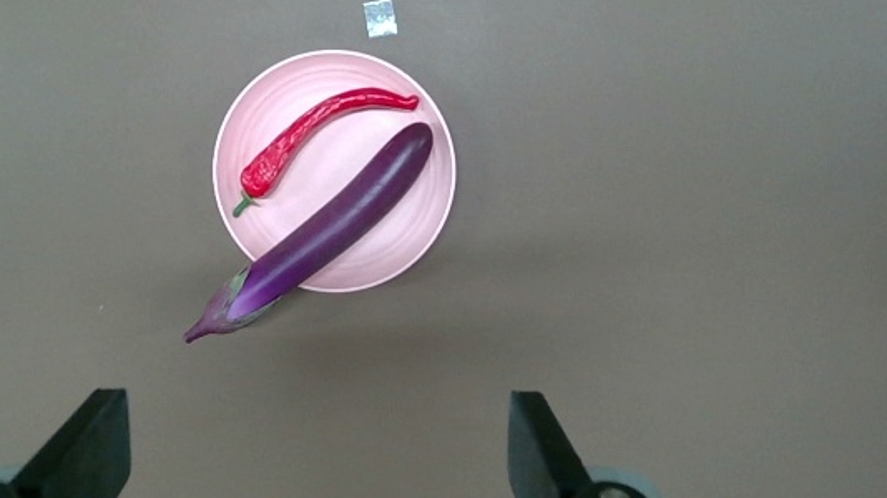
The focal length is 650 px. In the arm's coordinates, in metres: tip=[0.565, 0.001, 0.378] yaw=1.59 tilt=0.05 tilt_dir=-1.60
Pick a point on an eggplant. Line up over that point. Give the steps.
Eggplant: at (384, 180)
Where the gripper would land: (370, 206)
Gap right in the picture ≈ 0.011 m
Gap up in the picture ≈ 0.020 m
Picture right, in the arm's axes = (cos(yaw), sin(yaw)) = (cos(1.59), sin(1.59)) = (-0.019, 1.000)
Picture up, in the arm's axes = (-sin(yaw), cos(yaw)) = (-1.000, -0.019)
Move = gap right × picture right + gap up × picture up = 0.011 × (-0.019, 1.000) + 0.020 × (-1.000, -0.019) = (-0.020, 0.011) m
Target = tip + move = (0.565, 0.001) + (-0.020, 0.011) = (0.545, 0.012) m
Length of the move = √((-0.020)² + 0.011²) = 0.023 m
Lined up to begin with (within 0.02 m)? 0.023 ≥ 0.02, so no
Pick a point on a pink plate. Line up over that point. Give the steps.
Pink plate: at (296, 83)
Where the gripper would land: (370, 206)
Gap right in the picture ≈ -0.061 m
Gap up in the picture ≈ 0.095 m
Picture right, in the arm's axes = (cos(yaw), sin(yaw)) = (cos(1.59), sin(1.59)) = (-0.019, 1.000)
Picture up, in the arm's axes = (-sin(yaw), cos(yaw)) = (-1.000, -0.019)
Move = gap right × picture right + gap up × picture up = -0.061 × (-0.019, 1.000) + 0.095 × (-1.000, -0.019) = (-0.094, -0.063) m
Target = tip + move = (0.565, 0.001) + (-0.094, -0.063) = (0.471, -0.062) m
Length of the move = √((-0.094)² + (-0.063)²) = 0.113 m
Lined up to begin with (within 0.02 m)? 0.113 ≥ 0.02, so no
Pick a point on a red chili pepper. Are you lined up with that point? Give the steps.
Red chili pepper: at (266, 166)
Where the gripper would land: (370, 206)
Gap right in the picture ≈ -0.084 m
Gap up in the picture ≈ 0.029 m
Picture right, in the arm's axes = (cos(yaw), sin(yaw)) = (cos(1.59), sin(1.59)) = (-0.019, 1.000)
Picture up, in the arm's axes = (-sin(yaw), cos(yaw)) = (-1.000, -0.019)
Move = gap right × picture right + gap up × picture up = -0.084 × (-0.019, 1.000) + 0.029 × (-1.000, -0.019) = (-0.027, -0.085) m
Target = tip + move = (0.565, 0.001) + (-0.027, -0.085) = (0.538, -0.084) m
Length of the move = √((-0.027)² + (-0.085)²) = 0.089 m
Lined up (within 0.02 m)? 0.089 ≥ 0.02, so no
